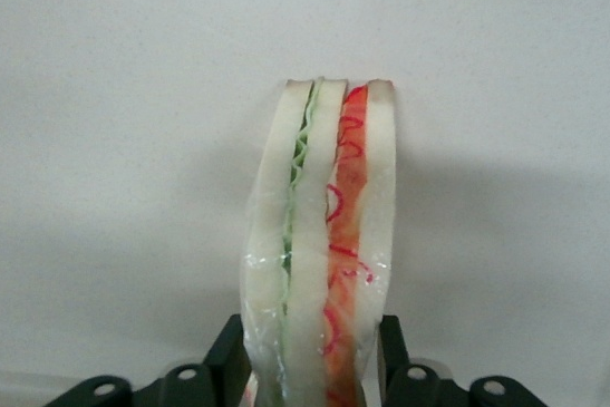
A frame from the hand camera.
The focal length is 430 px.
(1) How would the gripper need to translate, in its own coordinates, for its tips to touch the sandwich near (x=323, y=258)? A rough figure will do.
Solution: right by 0 cm, up by 4 cm, back by 2 cm
